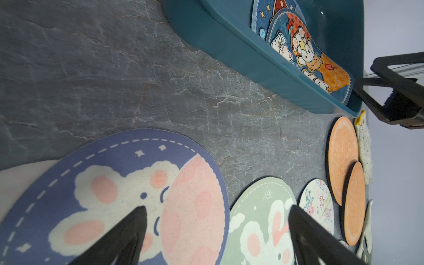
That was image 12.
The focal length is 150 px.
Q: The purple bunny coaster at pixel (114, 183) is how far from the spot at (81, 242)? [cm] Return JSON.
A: {"result_cm": 4.2}
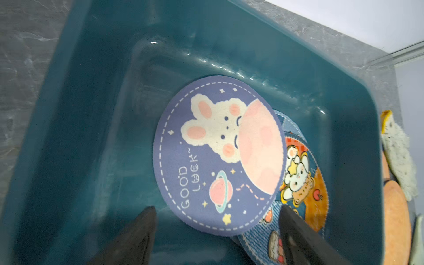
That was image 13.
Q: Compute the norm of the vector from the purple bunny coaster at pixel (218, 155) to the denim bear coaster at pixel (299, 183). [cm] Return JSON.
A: {"result_cm": 14.4}
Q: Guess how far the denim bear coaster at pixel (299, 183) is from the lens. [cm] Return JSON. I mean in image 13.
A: {"result_cm": 22.4}
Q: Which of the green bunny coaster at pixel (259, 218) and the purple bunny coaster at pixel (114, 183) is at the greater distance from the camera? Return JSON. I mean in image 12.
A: {"result": "green bunny coaster"}
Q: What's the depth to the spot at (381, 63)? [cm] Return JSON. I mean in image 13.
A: {"result_cm": 40.7}
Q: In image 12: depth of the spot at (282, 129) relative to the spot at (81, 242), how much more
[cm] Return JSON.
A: {"result_cm": 14.0}
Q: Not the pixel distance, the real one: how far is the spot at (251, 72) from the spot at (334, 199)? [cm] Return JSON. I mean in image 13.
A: {"result_cm": 23.0}
